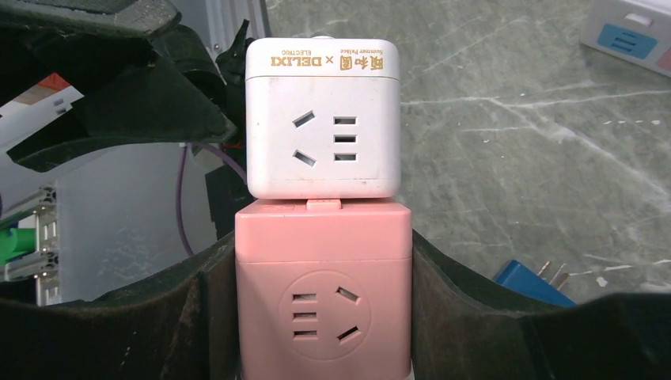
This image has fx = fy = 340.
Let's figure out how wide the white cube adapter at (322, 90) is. 54 mm
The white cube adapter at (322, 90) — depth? 120 mm
